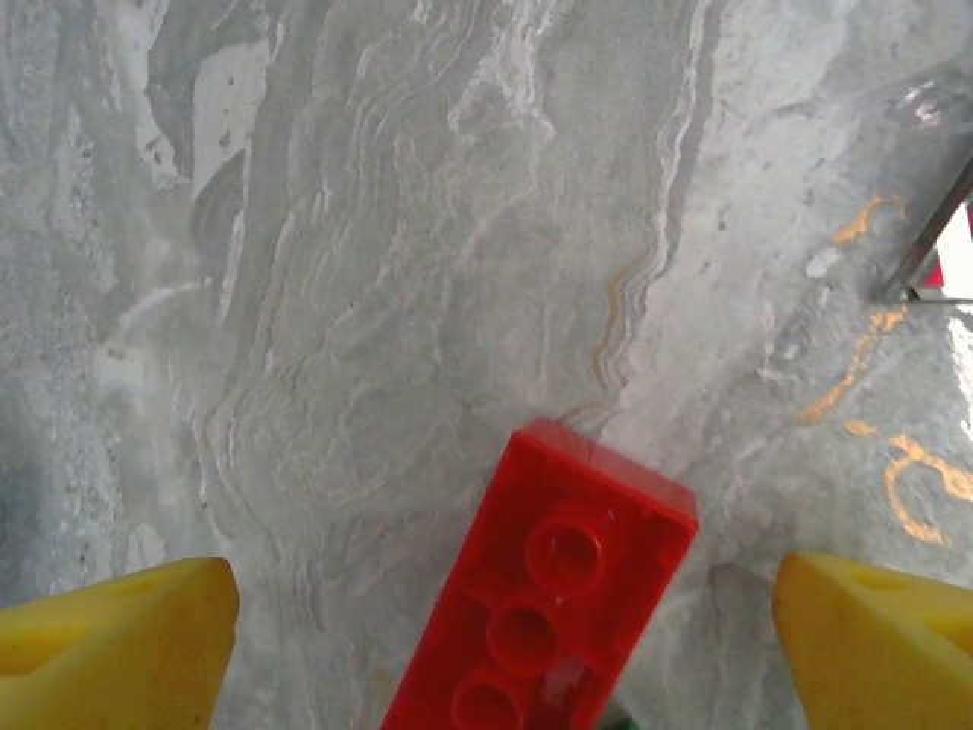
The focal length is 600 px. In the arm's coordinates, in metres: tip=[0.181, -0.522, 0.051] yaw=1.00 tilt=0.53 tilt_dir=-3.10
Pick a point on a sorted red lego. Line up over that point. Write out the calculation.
Sorted red lego: at (579, 539)
Spot straight below the gripper: (513, 577)
Gap right in the image ≈ 0.011 m
Gap up in the image ≈ 0.007 m
Image right, in the arm's axes = (cos(yaw), sin(yaw)) = (cos(1.00), sin(1.00)) = (0.540, 0.841)
Image up, in the arm's axes = (-sin(yaw), cos(yaw)) = (-0.841, 0.540)
Move = gap right × image right + gap up × image up = 0.011 × (0.540, 0.841) + 0.007 × (-0.841, 0.540) = (0.000, 0.013) m
Goal = tip + move = (0.181, -0.522) + (0.000, 0.013) = (0.181, -0.509) m
Length of the move = √(0.000² + 0.013²) = 0.013 m
Already lined up (within 0.02 m)? 0.013 < 0.02, so yes
